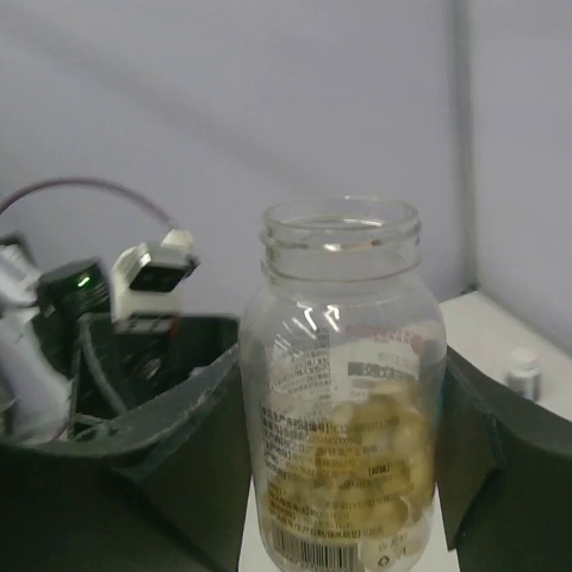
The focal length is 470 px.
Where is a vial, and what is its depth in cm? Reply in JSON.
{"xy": [523, 375], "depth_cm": 70.3}
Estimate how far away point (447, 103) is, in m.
0.943
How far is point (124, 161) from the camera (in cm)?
79.1
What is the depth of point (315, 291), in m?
0.100
